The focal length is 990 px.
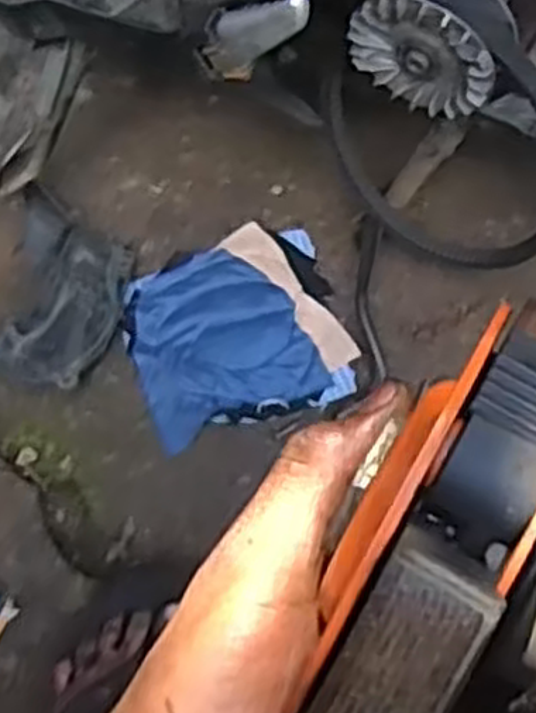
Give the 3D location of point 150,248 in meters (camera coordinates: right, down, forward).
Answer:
(-0.123, -0.115, 1.035)

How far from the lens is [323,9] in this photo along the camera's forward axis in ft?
2.498

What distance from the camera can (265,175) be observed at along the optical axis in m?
1.040

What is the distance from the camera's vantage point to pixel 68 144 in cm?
109.5

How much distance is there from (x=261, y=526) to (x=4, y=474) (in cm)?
72.6

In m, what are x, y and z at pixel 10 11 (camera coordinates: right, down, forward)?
(-0.220, -0.294, 0.815)

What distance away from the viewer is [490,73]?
2.161 ft

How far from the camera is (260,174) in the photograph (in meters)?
1.040

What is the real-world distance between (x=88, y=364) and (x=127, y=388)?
0.045m

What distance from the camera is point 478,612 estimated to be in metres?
0.188

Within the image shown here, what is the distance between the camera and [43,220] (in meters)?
1.023

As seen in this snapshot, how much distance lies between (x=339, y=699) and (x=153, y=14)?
62.2 cm

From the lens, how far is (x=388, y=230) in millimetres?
935

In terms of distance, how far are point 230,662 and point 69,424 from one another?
0.754 m

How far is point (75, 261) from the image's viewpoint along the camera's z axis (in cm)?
102.2

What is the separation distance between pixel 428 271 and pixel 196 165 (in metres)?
0.283

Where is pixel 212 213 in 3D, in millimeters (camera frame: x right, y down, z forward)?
(-59, -153, 1039)

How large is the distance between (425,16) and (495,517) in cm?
52.5
